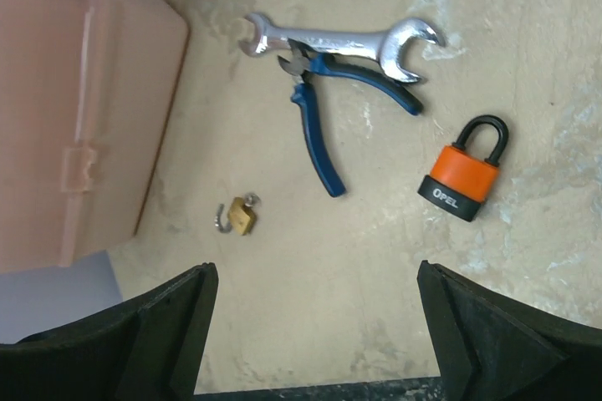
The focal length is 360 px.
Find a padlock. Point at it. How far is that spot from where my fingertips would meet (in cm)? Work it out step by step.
Where the fingertips would meet: at (318, 269), depth ≈ 14.8 cm
Padlock: at (456, 187), depth ≈ 25.7 cm
Ahead = object depth − fingertip depth = 25.7 − 14.8 = 10.9 cm
Right of the fingertips ≈ 9.6 cm
Down from the fingertips ≈ -3.9 cm
Straight-line distance = √(ahead² + right² + down²) = √(10.9² + 9.6² + (-3.9)²) = 15.0 cm
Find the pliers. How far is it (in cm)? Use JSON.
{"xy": [323, 66], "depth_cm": 31.3}
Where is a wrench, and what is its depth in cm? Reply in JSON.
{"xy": [377, 46], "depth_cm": 29.3}
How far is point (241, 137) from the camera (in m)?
0.427
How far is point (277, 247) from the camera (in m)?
0.419
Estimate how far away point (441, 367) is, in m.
0.125
